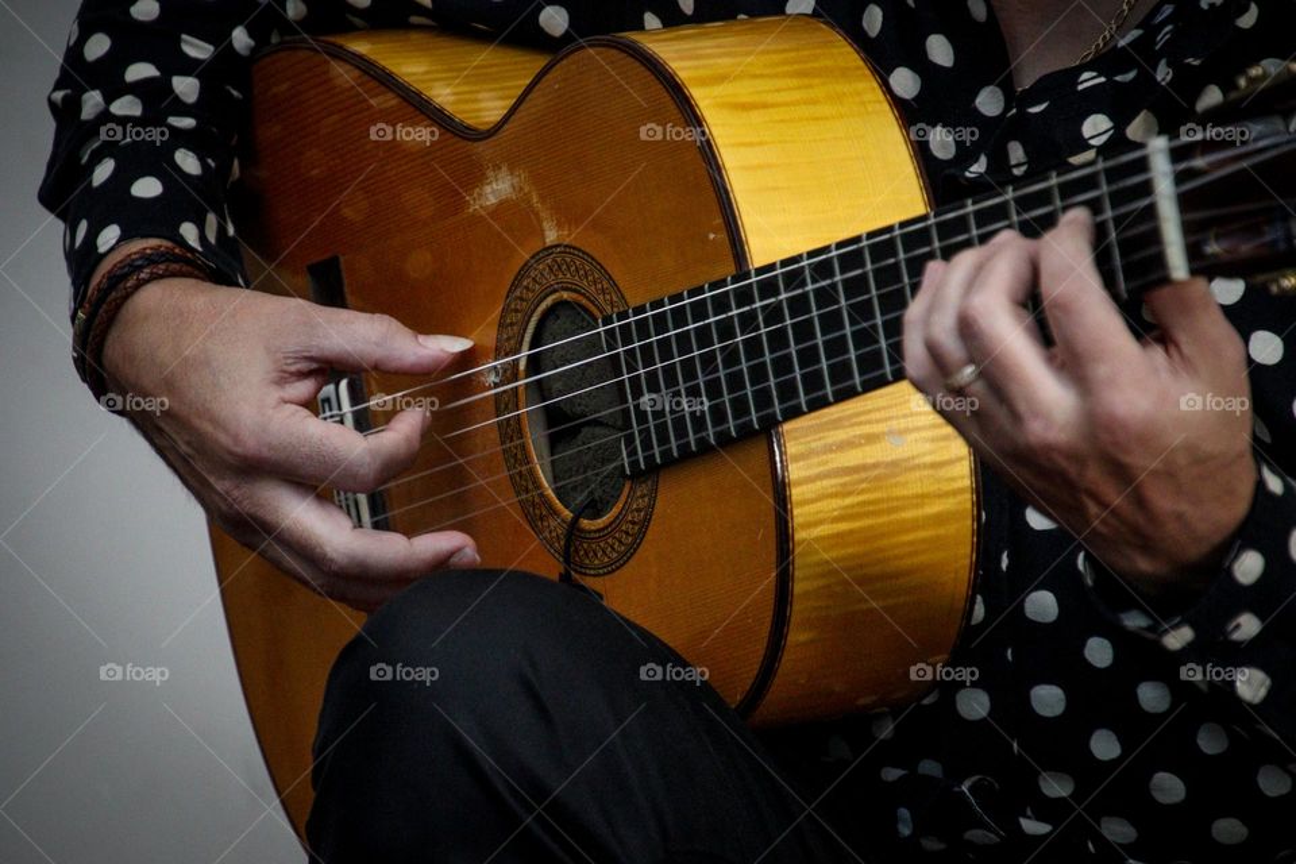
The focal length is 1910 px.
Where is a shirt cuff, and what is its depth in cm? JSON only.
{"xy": [150, 203], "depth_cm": 91.5}
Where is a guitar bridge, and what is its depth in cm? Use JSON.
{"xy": [357, 419], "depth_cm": 90.7}
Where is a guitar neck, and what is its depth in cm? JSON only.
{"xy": [843, 313], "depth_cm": 70.1}
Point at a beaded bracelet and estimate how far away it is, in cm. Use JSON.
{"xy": [118, 296], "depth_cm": 89.4}
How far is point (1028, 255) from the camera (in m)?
0.63
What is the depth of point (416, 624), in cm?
68.0
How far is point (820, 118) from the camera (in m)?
0.77
